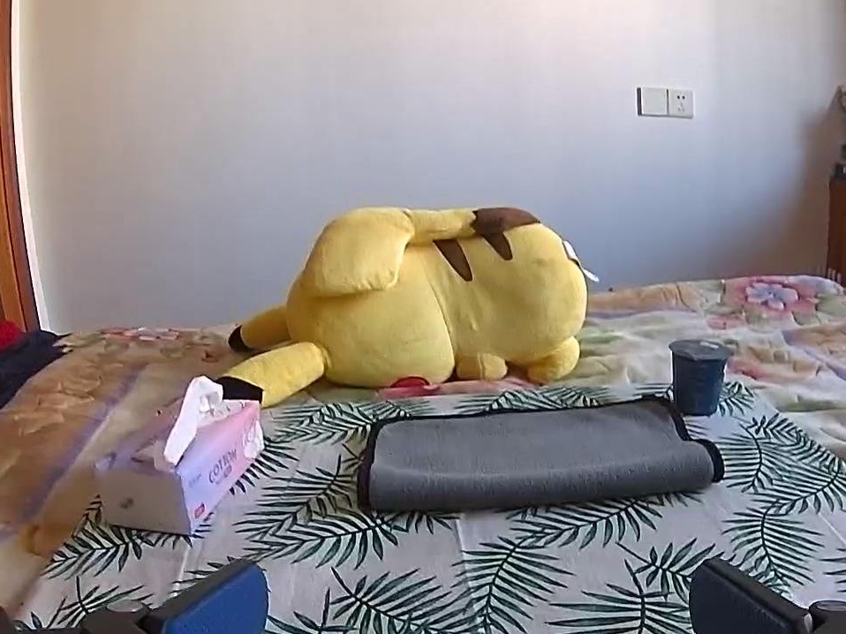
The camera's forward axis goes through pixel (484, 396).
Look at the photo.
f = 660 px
Query: in camera coordinates (x right, y up, z backward), what is the position of the dark cup? use centimeters.
Result: [22.0, 3.8, -64.9]
Query: xyz of the yellow plush toy relative to the camera, in centimeters, axes x right, y up, z backward.
Result: [-5.1, 12.8, -80.7]
